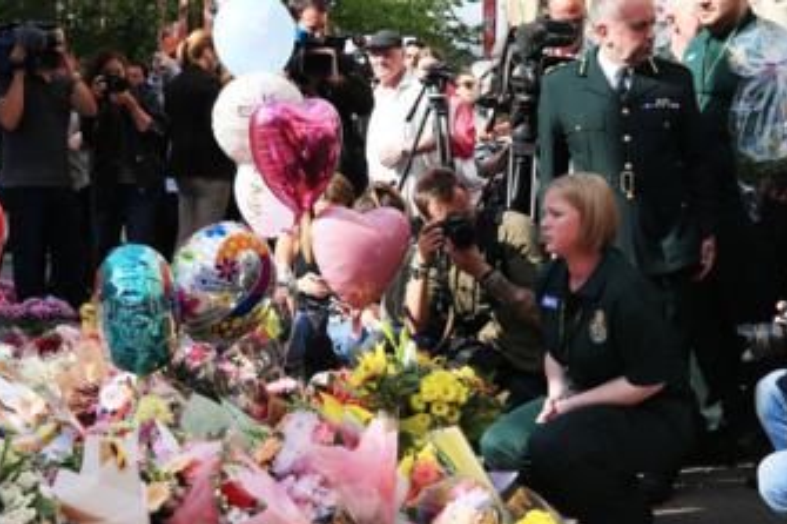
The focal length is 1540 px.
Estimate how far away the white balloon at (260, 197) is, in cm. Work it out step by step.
Opposite edges: (237, 166), (289, 230)
Physical span ≈ 37.2 cm
Apparent span = √((289 - 237)² + (230 - 166)²) = 82 px
Depth = focal length × physical span / apparent span = 1540 × 37.2 / 82 = 698.6 cm
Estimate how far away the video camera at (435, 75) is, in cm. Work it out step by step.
Opposite edges: (438, 61), (438, 93)
Physical span ≈ 16.4 cm
Apparent span = 93 - 61 = 32 px
Depth = focal length × physical span / apparent span = 1540 × 16.4 / 32 = 789.2 cm
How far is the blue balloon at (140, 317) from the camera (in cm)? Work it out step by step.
Opposite edges: (128, 243), (145, 375)
Physical span ≈ 37.8 cm
Apparent span = √((145 - 128)² + (375 - 243)²) = 133 px
Depth = focal length × physical span / apparent span = 1540 × 37.8 / 133 = 437.7 cm
